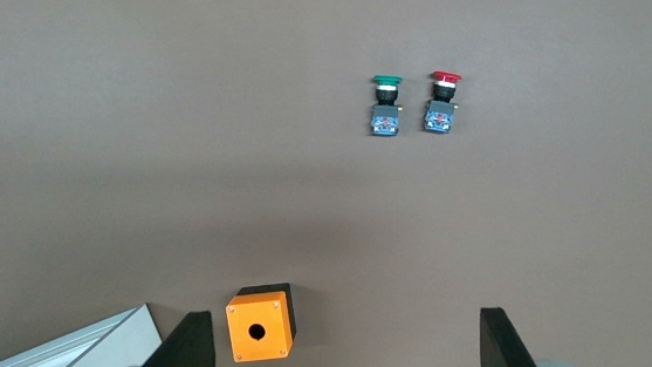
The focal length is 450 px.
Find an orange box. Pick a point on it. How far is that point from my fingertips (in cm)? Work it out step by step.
Where the fingertips would meet: at (347, 317), depth ≈ 16.4 cm
Orange box: at (261, 311), depth ≈ 58.7 cm
Ahead = object depth − fingertip depth = 58.7 − 16.4 = 42.3 cm
Right of the fingertips ≈ -14.0 cm
Down from the fingertips ≈ 14.7 cm
Distance = √(ahead² + right² + down²) = √(42.3² + (-14.0)² + 14.7²) = 46.9 cm
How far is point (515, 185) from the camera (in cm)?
62.5
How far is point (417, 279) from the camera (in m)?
0.642
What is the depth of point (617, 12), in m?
0.598
